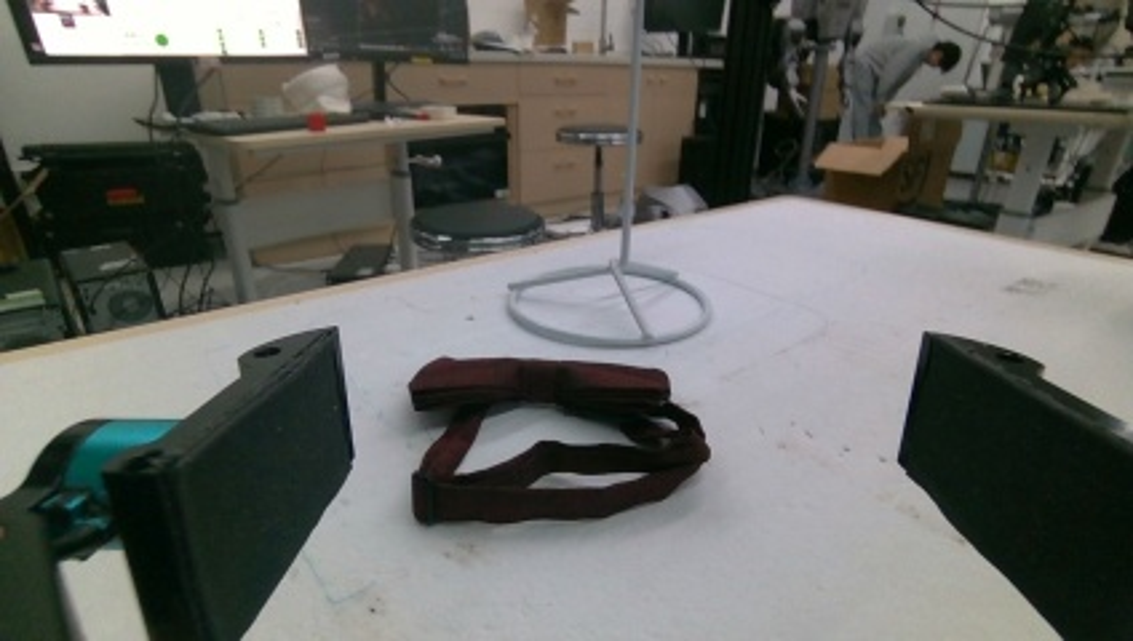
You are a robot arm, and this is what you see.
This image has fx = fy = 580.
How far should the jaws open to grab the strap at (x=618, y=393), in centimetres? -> 10.7 cm
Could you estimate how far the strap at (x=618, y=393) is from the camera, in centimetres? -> 25.2 cm
